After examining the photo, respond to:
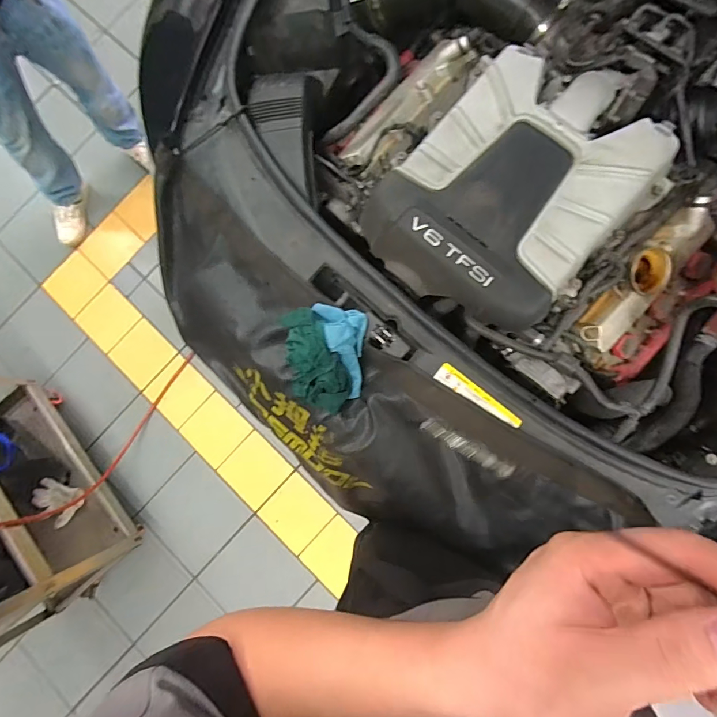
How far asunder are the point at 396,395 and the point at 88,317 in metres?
1.417

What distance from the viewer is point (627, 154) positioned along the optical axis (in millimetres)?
582

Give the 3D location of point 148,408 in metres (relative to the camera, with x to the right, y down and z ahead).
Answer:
(-0.769, 0.182, 1.463)

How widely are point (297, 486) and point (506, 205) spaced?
117.1cm

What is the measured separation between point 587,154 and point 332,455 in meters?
0.604

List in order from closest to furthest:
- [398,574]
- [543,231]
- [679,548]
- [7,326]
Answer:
[679,548]
[398,574]
[543,231]
[7,326]

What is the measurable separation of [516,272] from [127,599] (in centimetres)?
164.2

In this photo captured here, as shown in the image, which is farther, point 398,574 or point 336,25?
point 336,25

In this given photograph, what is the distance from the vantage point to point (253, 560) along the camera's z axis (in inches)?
54.71

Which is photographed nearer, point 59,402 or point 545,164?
point 545,164

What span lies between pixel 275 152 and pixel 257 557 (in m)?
1.283

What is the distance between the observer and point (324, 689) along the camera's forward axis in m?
0.232

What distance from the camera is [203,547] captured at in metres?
1.433

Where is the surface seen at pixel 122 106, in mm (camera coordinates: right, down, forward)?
(-807, -862, 1366)

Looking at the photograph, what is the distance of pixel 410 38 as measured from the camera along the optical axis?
2.641ft

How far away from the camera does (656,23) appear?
61.3 centimetres

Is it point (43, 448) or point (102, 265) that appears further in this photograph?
point (102, 265)

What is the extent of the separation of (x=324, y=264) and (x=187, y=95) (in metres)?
0.407

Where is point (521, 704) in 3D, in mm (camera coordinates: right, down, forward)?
(67, 141, 163)

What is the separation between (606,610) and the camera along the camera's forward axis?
166 millimetres

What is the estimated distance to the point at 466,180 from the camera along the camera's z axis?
610 mm

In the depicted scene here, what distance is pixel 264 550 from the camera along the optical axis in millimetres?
1391

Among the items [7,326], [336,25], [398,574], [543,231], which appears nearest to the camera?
[398,574]
